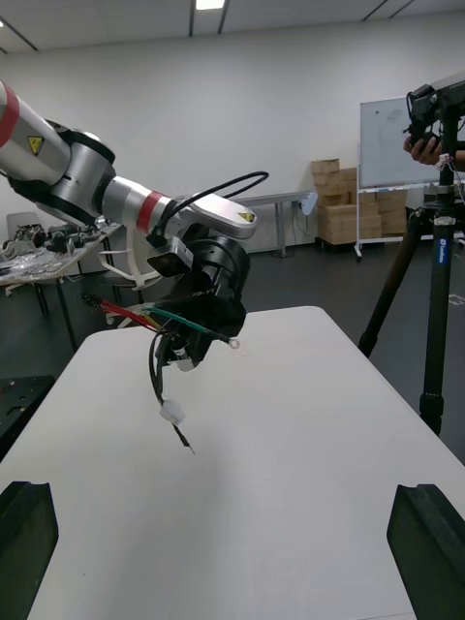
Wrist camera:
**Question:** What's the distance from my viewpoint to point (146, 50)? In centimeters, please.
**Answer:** 421.7 centimeters

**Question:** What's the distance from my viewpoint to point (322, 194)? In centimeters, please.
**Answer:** 463.6 centimeters

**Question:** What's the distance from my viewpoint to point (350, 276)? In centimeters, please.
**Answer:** 386.0 centimeters

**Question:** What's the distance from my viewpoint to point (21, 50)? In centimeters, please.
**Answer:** 415.2 centimeters

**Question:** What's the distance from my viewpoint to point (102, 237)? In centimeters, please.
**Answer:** 330.6 centimeters

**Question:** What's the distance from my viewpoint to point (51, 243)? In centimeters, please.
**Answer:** 267.5 centimeters

